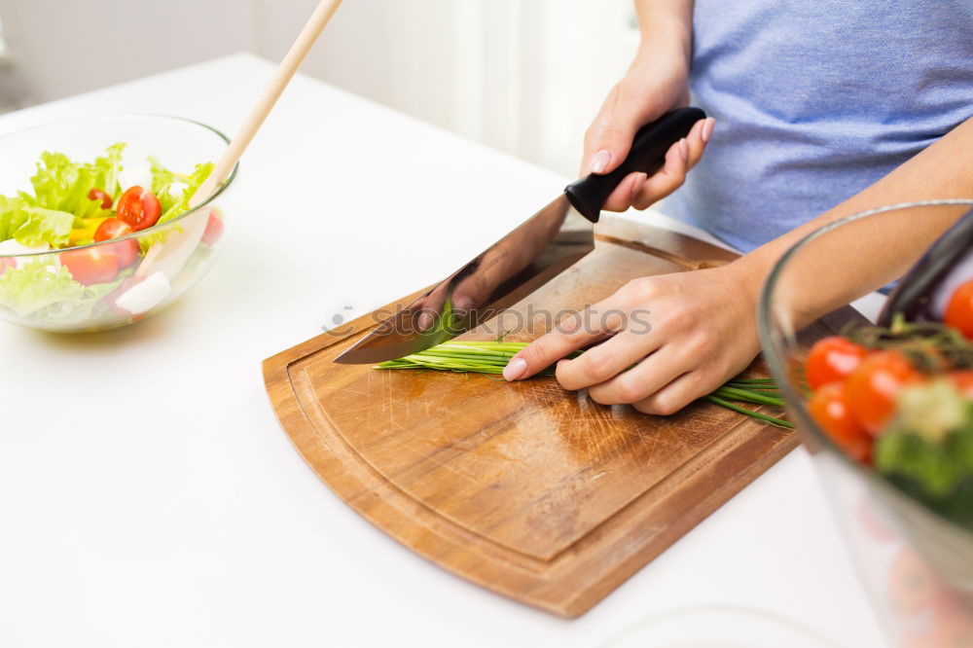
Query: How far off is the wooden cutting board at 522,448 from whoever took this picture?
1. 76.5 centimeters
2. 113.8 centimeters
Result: 1
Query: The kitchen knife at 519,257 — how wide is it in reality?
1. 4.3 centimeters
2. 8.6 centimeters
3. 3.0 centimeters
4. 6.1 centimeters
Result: 1
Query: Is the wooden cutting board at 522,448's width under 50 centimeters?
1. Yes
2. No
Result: 1
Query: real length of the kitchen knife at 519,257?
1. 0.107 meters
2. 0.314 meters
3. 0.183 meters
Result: 2
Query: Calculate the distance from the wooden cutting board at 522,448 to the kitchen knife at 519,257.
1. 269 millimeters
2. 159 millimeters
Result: 2
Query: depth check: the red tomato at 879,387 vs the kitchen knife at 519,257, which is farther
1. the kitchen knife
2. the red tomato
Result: 1
